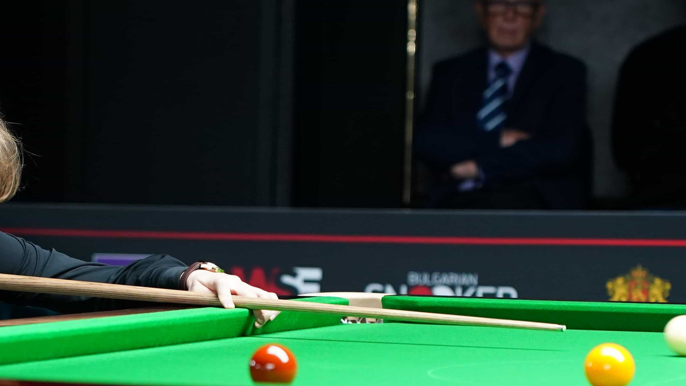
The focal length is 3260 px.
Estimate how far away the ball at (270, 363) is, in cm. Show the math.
Edge pixels: (249, 364), (297, 364)
True size: about 5.1 cm
Size in the image = 297 - 249 = 48 px
Depth = focal length * true size / size in the image = 3260 * 5.1 / 48 = 346.4 cm
